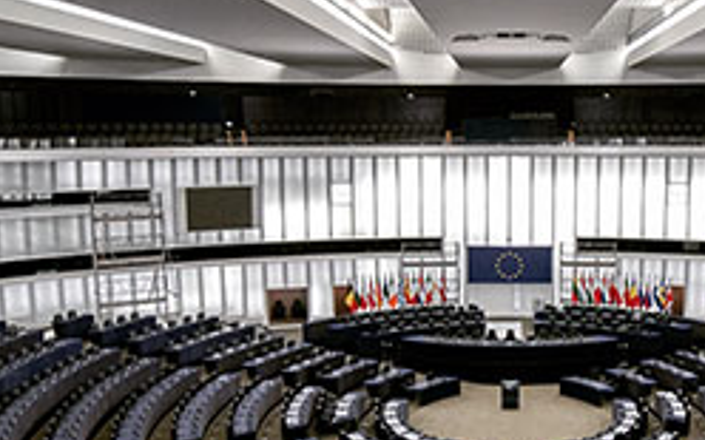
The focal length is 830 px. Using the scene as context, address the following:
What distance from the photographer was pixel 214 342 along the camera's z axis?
2801 cm

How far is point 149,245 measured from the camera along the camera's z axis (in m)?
33.9

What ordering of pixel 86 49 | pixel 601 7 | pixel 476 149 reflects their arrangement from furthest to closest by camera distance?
pixel 476 149
pixel 86 49
pixel 601 7

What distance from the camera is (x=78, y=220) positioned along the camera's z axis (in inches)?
1358

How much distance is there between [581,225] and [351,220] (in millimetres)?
9965

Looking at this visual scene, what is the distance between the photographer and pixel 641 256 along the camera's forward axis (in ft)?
109

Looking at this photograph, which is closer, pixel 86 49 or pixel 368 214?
pixel 86 49

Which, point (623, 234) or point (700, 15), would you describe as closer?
point (700, 15)

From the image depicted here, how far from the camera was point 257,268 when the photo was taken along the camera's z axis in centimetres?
3604

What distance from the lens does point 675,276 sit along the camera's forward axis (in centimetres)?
3361

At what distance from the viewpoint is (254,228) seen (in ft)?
115

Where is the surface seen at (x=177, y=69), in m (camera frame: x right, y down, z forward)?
(-6.10, -5.39, 32.41)

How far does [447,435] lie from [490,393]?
3916mm

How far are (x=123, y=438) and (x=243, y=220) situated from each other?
53.8 ft

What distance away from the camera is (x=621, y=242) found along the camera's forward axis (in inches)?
1335

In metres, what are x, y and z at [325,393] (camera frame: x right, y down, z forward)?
(-0.69, 4.99, 23.84)

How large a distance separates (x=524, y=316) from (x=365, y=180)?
8994 mm

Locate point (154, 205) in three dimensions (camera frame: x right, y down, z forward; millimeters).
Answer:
(-7333, -435, 33882)

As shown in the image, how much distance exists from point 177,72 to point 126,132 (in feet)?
12.8

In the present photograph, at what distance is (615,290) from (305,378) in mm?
13284

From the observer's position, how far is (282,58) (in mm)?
30591

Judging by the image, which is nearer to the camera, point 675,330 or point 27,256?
point 675,330

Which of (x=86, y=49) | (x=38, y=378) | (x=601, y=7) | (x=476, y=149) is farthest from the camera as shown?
(x=476, y=149)
